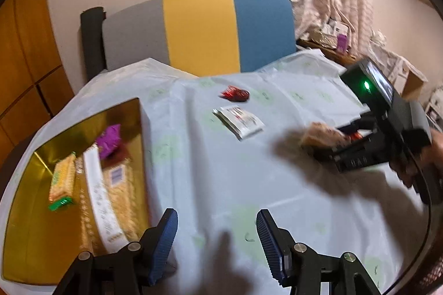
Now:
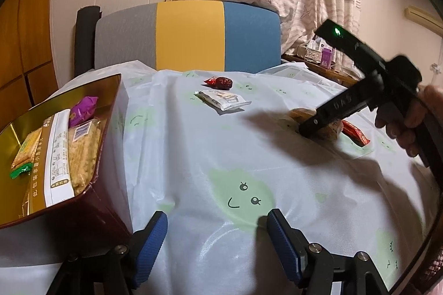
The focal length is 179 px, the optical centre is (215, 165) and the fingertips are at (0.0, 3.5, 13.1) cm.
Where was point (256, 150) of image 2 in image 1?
[273, 183]
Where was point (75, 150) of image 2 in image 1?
[116, 198]
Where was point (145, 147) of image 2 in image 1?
[175, 184]
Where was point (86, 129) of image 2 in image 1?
[120, 174]
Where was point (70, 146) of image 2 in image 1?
[110, 193]
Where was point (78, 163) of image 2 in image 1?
[123, 213]
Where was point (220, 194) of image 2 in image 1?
[239, 229]
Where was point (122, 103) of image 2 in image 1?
[146, 134]
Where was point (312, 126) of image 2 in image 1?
[325, 154]
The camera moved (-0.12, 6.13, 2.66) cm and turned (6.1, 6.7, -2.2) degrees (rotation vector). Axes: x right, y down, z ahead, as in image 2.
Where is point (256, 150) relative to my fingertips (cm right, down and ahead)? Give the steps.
In image 1: (273, 183)
Lens distortion: small
Corrected for the turn = (273, 183) rotated by (-6.1, -6.7, 2.2) degrees = (250, 204)
Parallax in y = 204 - 150 = 54 px
Pixels from centre = 204 - 165 = 39 px
Depth = (focal length · move down - pixels from centre · move ahead) / parallax = (179 · 6.13 - 39 · 2.66) / 54 = (1097.27 - 103.74) / 54 = 993.53 / 54 = 18.4 cm
Right of the camera = (x - centre x) · depth / focal length = (256 - 215) · 18.4 / 179 = 4.2 cm
Down from the camera = (y - centre y) · depth / focal length = (150 - 165) · 18.4 / 179 = -1.5 cm
Offset = (right, down, depth) - fingertips = (4.2, -1.5, 18.4) - (0.0, 3.5, 13.1) = (4.2, -5.0, 5.3) cm
Between the fingers? no
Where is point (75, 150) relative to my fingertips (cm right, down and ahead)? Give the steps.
In image 1: (116, 198)
Lens distortion: too large to triangulate
Depth ≈ 12.1 cm
Right of the camera ≈ -12.3 cm
Down from the camera ≈ -1.3 cm
Offset = (right, down, depth) - fingertips = (-12.3, -1.3, 12.1) - (0.0, 3.5, 13.1) = (-12.3, -4.8, -1.0) cm
Between the fingers? no
